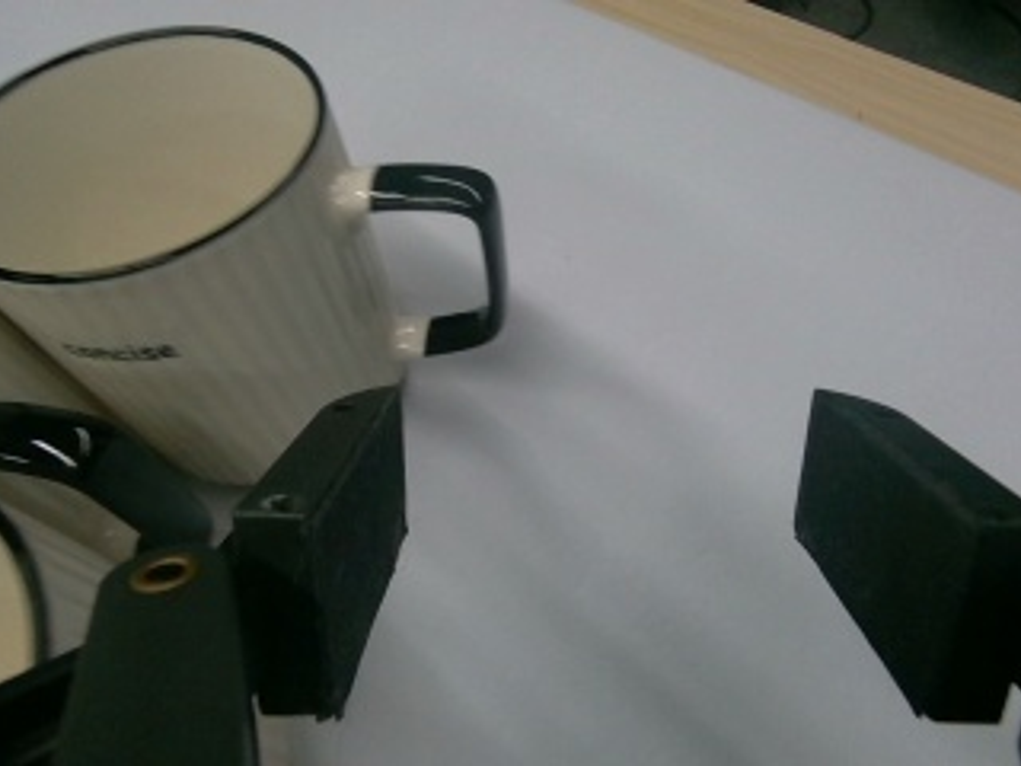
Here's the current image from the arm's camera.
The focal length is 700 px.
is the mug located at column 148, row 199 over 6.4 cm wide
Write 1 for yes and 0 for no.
1
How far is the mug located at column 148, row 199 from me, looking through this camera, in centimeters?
Close to 20.1 cm.
